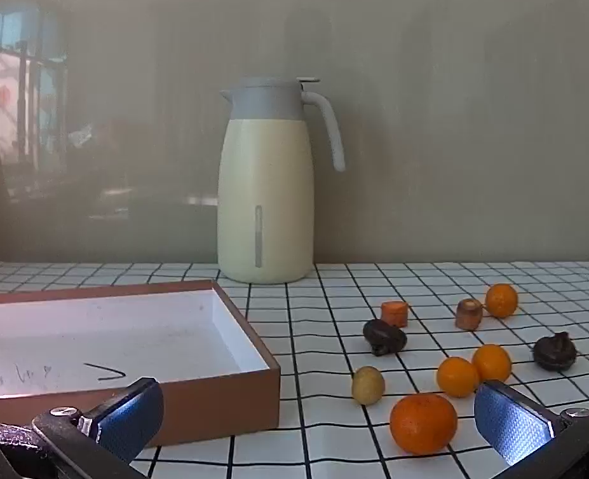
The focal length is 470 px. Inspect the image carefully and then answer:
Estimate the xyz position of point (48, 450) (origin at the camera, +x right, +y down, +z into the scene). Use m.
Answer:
(-0.049, 0.040, 0.078)

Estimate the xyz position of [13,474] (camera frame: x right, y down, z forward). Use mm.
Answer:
(-48, 39, 63)

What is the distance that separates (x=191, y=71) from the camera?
704mm

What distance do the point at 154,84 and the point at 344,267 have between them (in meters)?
0.415

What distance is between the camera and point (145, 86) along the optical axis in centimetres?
70.5

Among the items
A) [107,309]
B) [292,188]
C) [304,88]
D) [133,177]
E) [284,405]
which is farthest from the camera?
[133,177]

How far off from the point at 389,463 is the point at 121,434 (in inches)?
8.17

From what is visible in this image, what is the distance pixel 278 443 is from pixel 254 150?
396 millimetres

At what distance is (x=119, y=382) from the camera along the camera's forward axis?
1.151ft

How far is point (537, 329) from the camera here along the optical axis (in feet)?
1.538

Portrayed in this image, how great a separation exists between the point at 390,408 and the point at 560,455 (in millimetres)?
272

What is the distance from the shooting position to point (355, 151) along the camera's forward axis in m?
0.734

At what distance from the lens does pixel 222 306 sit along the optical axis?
43.8 cm

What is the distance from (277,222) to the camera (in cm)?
60.9

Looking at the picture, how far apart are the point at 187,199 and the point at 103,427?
2.168 feet

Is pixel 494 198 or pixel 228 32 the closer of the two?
pixel 228 32

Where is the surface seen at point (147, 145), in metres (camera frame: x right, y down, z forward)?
(-0.233, -0.150, 0.722)

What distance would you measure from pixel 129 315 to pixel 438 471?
32.9cm

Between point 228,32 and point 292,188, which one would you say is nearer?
point 292,188

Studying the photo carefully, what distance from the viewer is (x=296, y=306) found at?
1.780 feet

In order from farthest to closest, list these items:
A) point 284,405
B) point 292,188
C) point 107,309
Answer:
point 292,188 > point 107,309 > point 284,405

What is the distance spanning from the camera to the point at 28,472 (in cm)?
7.9

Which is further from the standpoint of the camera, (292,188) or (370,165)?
(370,165)
